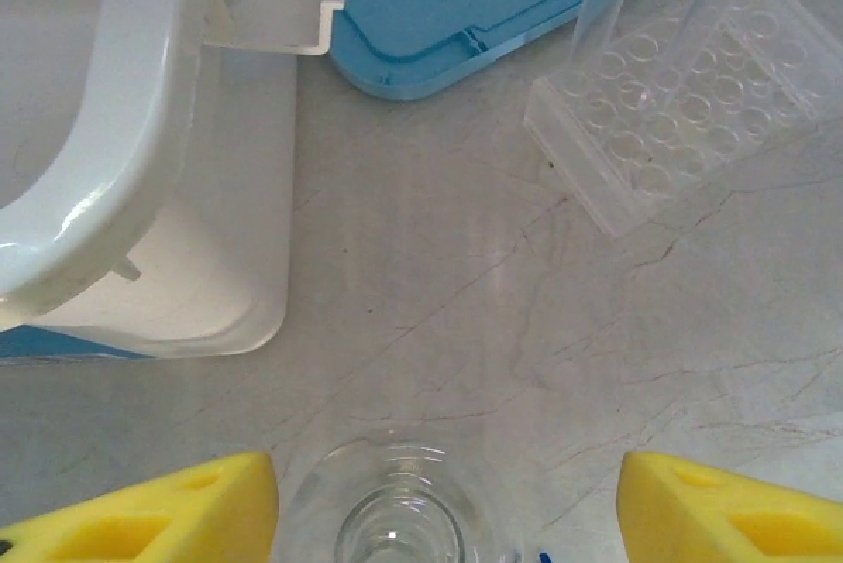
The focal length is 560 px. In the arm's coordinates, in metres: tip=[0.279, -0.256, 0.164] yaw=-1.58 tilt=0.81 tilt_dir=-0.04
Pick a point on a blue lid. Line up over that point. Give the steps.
Blue lid: at (440, 3)
Spot straight below the gripper: (436, 480)
Error right in the picture ~ 0.003 m
Error up in the picture ~ 0.238 m
Picture right, in the arm's axes = (cos(yaw), sin(yaw)) = (cos(-1.58), sin(-1.58)) = (-0.009, -1.000)
Picture up, in the arm's axes = (-sin(yaw), cos(yaw)) = (1.000, -0.009)
Move = error right * picture right + error up * picture up = 0.003 * (-0.009, -1.000) + 0.238 * (1.000, -0.009) = (0.238, -0.005) m
Target = tip + move = (0.279, -0.256) + (0.238, -0.005) = (0.517, -0.261) m
Distance to move = sqrt(0.238**2 + (-0.005)**2) = 0.238 m
Already lined up (within 0.02 m)? 0.238 >= 0.02, so no
